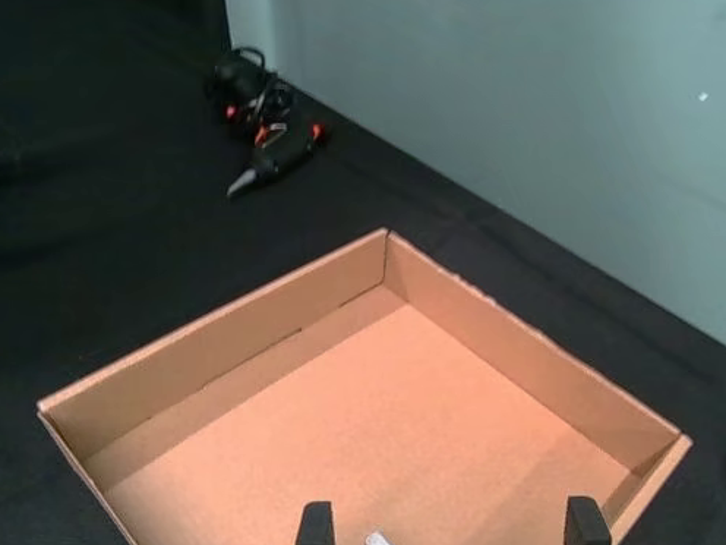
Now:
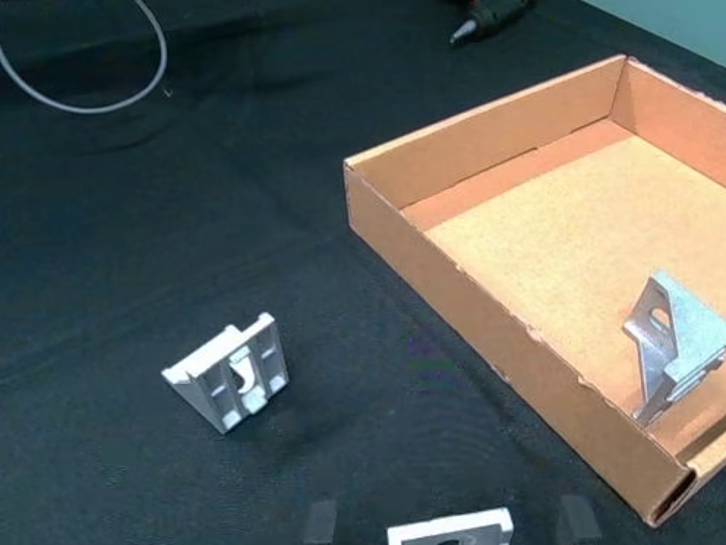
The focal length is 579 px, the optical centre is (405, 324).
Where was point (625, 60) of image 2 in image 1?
[387, 235]
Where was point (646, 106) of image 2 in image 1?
[412, 279]
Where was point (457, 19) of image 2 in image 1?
[238, 166]
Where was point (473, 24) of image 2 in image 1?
[252, 174]
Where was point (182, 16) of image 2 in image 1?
out of view
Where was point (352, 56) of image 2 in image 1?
[116, 213]
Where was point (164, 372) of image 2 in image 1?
out of view
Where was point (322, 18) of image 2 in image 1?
[92, 162]
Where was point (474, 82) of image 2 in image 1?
[249, 243]
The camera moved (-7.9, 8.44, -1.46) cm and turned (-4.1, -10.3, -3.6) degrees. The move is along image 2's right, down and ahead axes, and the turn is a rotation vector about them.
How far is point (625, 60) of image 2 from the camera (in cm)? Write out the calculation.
Match in image 1: (387, 235)
Lens distortion: small
With the camera's turn undone = (387, 235) rotated by (4.1, 10.3, 3.6) degrees = (499, 193)
Parallax in y = 193 − 60 = 133 px
Pixels from centre = 193 − 324 = -131 px
Depth = (focal length × move down − pixels from centre × move ahead) / parallax = (579 × 8.44 − (-131) × (-1.46)) / 133 = (4886.76 − 191.26) / 133 = 4695.5 / 133 = 35.3 cm
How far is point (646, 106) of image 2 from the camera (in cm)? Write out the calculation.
Match in image 1: (412, 279)
Lens distortion: small
With the camera's turn undone = (412, 279) rotated by (4.1, 10.3, 3.6) degrees = (522, 240)
Parallax in y = 240 − 106 = 134 px
Pixels from centre = 240 − 324 = -84 px
Depth = (focal length × move down − pixels from centre × move ahead) / parallax = (579 × 8.44 − (-84) × (-1.46)) / 134 = (4886.76 − 122.64) / 134 = 4764.12 / 134 = 35.6 cm
